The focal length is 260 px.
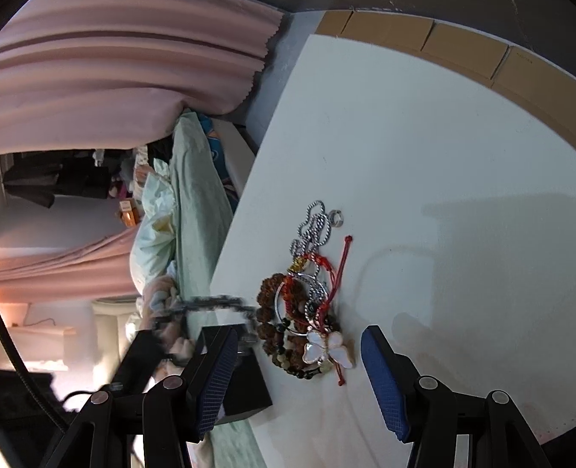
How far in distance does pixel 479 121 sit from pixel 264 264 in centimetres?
24.4

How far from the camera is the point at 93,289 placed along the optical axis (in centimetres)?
195.8

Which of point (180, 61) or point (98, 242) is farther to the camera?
point (98, 242)

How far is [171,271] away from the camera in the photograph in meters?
0.846

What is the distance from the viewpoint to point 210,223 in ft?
2.163

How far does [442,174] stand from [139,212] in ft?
6.846

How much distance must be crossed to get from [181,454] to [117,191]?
9.397ft

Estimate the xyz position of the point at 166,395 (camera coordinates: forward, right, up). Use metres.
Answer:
(0.064, -0.038, -0.048)

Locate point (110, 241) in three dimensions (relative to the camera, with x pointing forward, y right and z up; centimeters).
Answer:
(175.6, -141.6, -1.4)

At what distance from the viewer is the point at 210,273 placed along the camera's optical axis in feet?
1.742

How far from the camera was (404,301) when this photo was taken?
135mm

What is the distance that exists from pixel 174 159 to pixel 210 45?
0.720m

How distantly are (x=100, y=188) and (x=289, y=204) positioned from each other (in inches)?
92.46

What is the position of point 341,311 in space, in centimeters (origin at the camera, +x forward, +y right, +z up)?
(17.9, 3.8, -5.5)

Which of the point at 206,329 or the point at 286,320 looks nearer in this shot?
the point at 286,320

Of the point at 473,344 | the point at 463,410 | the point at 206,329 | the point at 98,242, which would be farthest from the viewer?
the point at 98,242

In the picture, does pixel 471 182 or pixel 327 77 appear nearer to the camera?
pixel 471 182

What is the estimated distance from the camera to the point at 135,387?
0.110 meters

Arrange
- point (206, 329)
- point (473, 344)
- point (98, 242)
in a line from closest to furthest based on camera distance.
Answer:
point (473, 344), point (206, 329), point (98, 242)

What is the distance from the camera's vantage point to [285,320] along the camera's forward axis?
0.205 metres

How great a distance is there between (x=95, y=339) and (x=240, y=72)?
2528 millimetres

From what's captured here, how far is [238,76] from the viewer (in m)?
1.374

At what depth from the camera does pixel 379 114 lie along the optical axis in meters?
0.155
